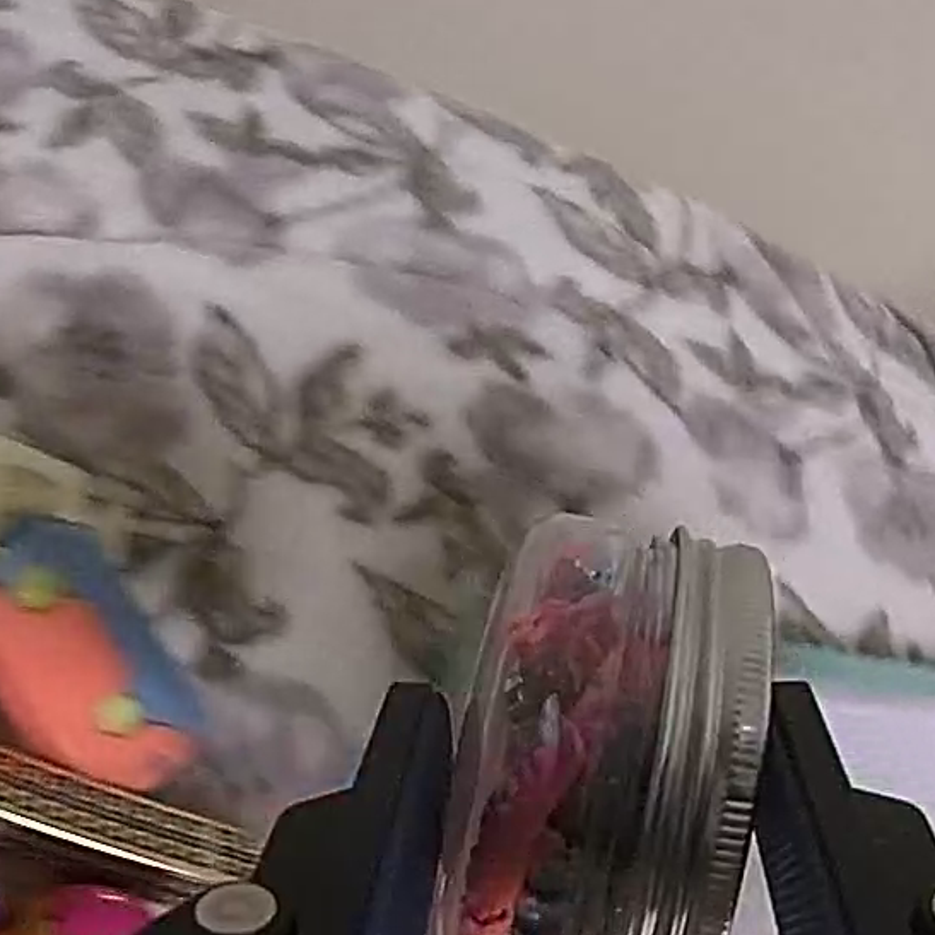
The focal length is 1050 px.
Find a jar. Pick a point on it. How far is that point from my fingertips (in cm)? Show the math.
Where the fingertips would meet: at (587, 719), depth ≈ 13.1 cm
Jar: at (607, 763), depth ≈ 9.9 cm
Ahead = object depth - fingertip depth = 9.9 - 13.1 = -3.2 cm
Right of the fingertips ≈ 0.2 cm
Down from the fingertips ≈ -0.4 cm
Distance = √(ahead² + right² + down²) = √((-3.2)² + 0.2² + (-0.4)²) = 3.2 cm
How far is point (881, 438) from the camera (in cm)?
44.3
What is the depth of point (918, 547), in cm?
41.5
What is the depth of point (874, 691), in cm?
34.6
